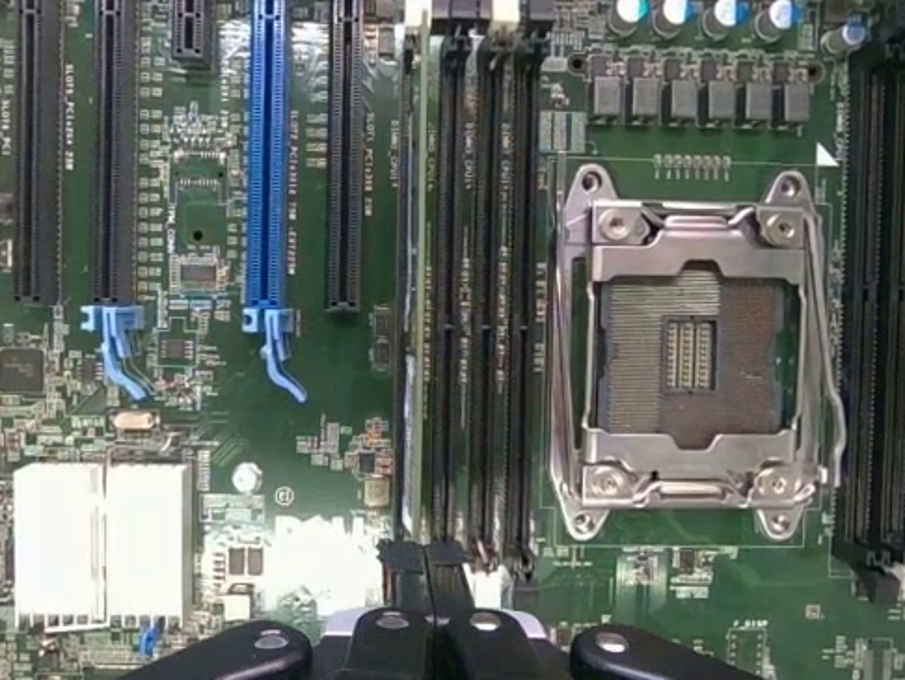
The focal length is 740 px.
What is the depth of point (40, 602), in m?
0.191
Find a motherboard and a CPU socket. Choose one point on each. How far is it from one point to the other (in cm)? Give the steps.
Motherboard: pixel (313, 220), depth ~ 20.0 cm
CPU socket: pixel (699, 401), depth ~ 20.2 cm
Difference across the image ~ 11.7 cm
Depth difference = 20.2 - 20.0 = 0.2 cm
Distance = sqrt(difference across the image**2 + depth difference**2) = sqrt(11.7**2 + 0.2**2) = 11.7 cm
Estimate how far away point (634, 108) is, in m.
0.197
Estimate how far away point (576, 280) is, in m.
0.201
